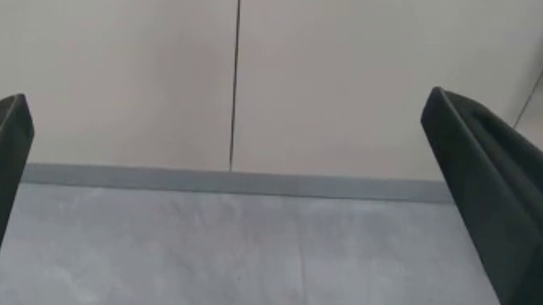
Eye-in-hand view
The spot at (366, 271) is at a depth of 36 in.
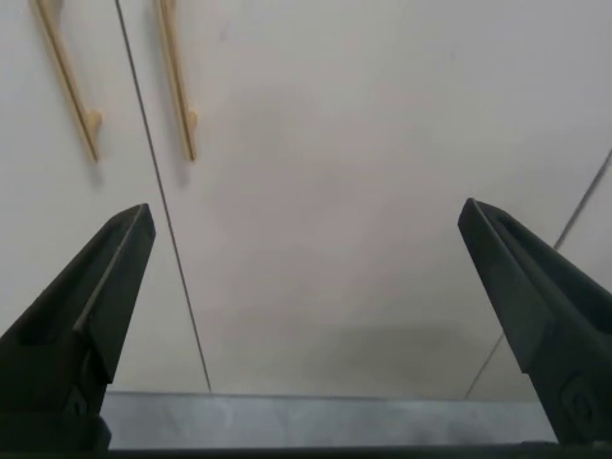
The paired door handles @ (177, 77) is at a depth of 11 in.
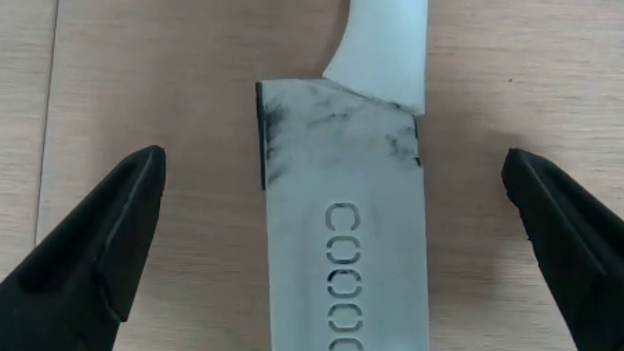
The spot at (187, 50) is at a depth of 6 in.
